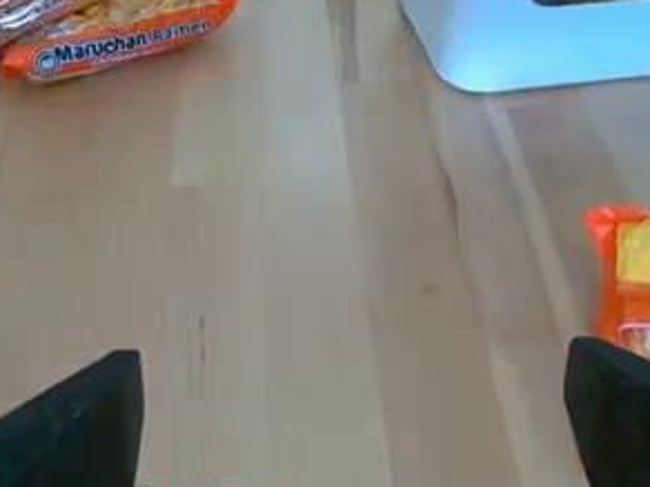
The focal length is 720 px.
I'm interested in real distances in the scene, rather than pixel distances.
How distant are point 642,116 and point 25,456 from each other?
0.425m

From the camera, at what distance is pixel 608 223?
32.8 cm

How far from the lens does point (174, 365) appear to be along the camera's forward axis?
0.303m

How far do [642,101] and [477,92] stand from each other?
96 millimetres

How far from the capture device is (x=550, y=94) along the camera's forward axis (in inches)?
17.20

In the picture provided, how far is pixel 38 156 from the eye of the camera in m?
0.383

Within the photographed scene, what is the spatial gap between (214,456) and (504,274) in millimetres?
158

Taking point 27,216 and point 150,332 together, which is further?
point 27,216

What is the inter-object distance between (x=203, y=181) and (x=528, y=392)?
0.619 feet

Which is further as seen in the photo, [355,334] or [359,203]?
[359,203]

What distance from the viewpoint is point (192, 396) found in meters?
0.294

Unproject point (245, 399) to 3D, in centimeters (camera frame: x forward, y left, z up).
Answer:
(29.5, 3.3, -6.4)

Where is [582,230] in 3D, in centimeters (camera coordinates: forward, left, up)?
(36.6, -12.5, 0.6)

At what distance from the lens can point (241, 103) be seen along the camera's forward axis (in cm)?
41.9

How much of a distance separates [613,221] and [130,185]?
23.2 centimetres

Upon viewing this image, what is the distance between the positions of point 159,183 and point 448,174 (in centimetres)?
15.1

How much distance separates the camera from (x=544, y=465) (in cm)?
28.3

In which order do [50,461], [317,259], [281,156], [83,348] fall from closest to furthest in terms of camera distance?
1. [50,461]
2. [83,348]
3. [317,259]
4. [281,156]

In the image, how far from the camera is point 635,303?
30.4cm

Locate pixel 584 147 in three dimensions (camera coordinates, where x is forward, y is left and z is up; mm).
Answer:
(407, -140, 52)

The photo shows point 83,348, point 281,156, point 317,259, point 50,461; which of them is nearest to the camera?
point 50,461

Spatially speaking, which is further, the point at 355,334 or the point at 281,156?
the point at 281,156

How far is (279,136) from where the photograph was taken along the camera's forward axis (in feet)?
1.317
